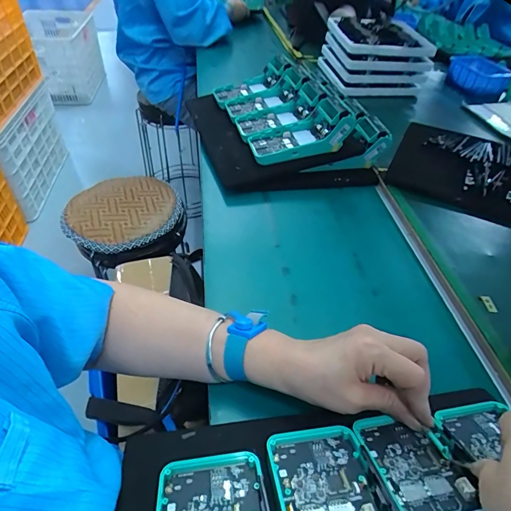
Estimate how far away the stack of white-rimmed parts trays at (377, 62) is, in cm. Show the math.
Opposite edges: (319, 57), (433, 57)
Real size ≈ 29.3 cm
Size in the image = 433 - 319 = 114 px
Focal length ≈ 370 px
Distance = focal length × real size / size in the image = 370 × 29.3 / 114 = 95.1 cm
